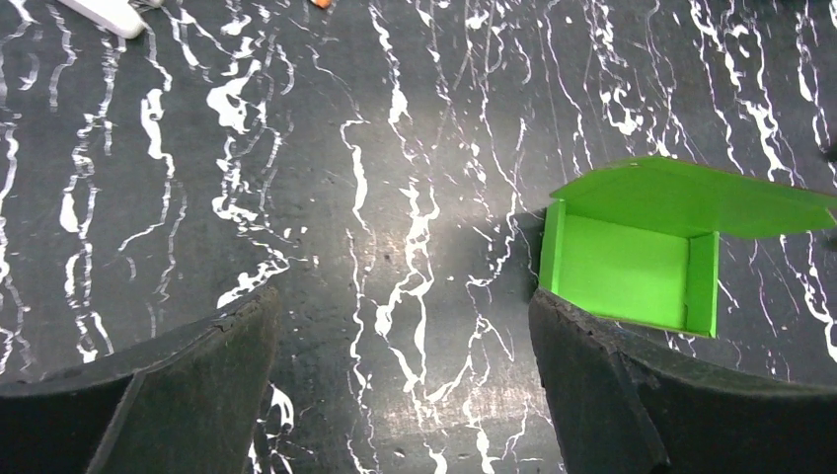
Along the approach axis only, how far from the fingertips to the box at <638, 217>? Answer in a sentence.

Counting only the direction the gripper points, the box at <638, 217> is ahead of the jaw tips by 12.9 centimetres.

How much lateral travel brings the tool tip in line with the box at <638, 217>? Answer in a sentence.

Measured left/right from the fingertips, the box at <638, 217> sits 16.8 centimetres right.

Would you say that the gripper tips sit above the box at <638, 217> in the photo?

No.

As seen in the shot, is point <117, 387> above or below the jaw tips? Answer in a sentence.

Point <117, 387> appears below the jaw tips in the shot.

